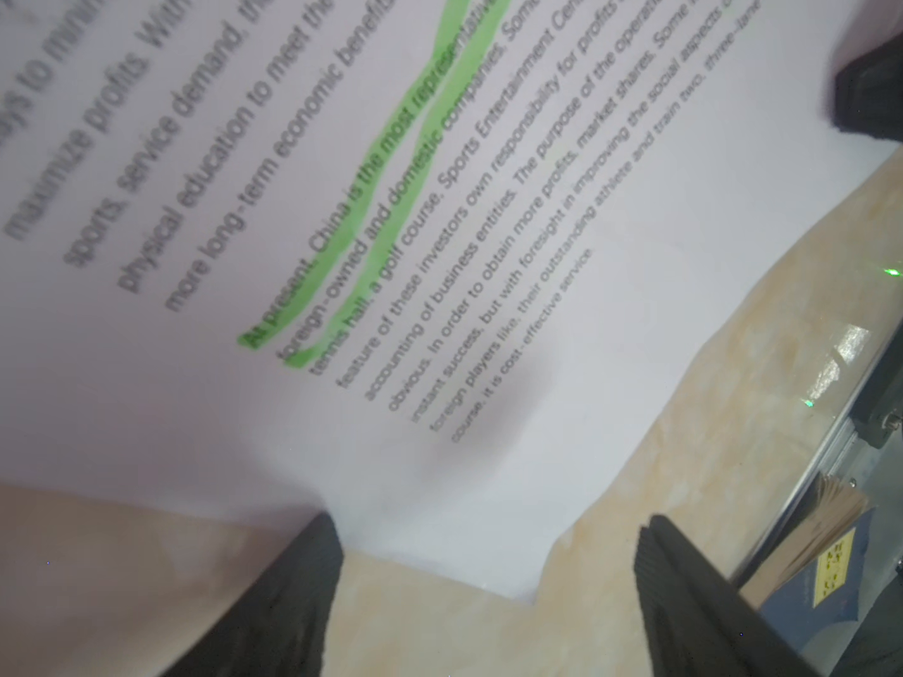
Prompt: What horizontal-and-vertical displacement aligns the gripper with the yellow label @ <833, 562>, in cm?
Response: right by 22.9 cm; down by 18.2 cm

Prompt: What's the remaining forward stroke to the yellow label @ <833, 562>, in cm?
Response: approximately 11.2 cm

